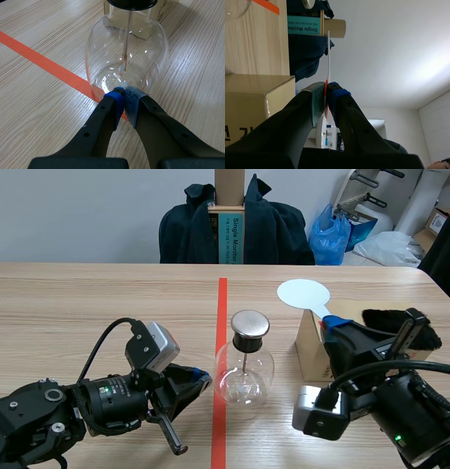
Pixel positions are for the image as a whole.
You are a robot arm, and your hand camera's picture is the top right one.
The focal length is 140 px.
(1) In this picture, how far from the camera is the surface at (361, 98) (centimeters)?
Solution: 214.8 cm.
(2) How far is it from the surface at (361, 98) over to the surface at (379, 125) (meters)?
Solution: I'd say 0.748 m.
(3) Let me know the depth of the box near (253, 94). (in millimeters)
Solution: Roughly 142 mm.
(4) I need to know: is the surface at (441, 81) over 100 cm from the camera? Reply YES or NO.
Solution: YES
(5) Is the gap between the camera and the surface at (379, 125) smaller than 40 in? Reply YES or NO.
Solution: NO
